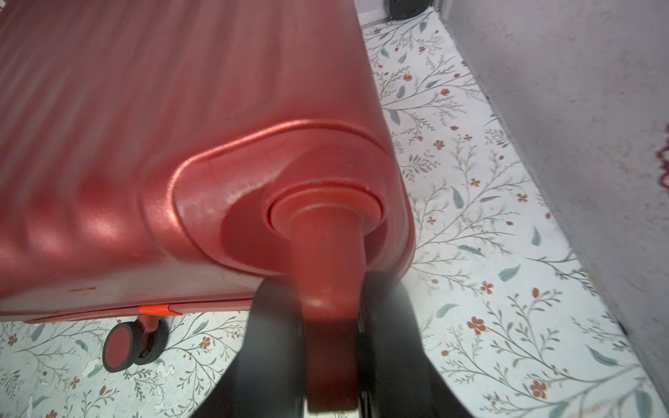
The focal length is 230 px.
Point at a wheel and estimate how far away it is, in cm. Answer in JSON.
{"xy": [122, 347], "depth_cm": 31.7}
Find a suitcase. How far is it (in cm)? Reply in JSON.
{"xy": [198, 164], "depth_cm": 7.7}
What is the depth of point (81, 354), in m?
0.368
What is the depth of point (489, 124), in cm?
38.6
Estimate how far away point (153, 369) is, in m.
0.341
